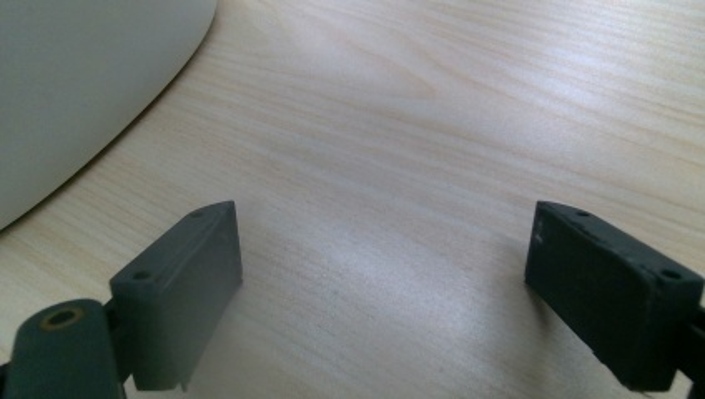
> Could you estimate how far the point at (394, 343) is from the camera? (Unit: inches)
3.9 in.
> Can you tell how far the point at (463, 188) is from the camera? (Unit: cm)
12.0 cm.
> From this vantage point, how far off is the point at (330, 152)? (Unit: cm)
12.8 cm.
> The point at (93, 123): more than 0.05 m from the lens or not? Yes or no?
Yes.
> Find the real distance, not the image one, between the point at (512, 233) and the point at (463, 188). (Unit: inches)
0.8 in.
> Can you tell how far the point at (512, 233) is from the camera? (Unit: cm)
11.3 cm.
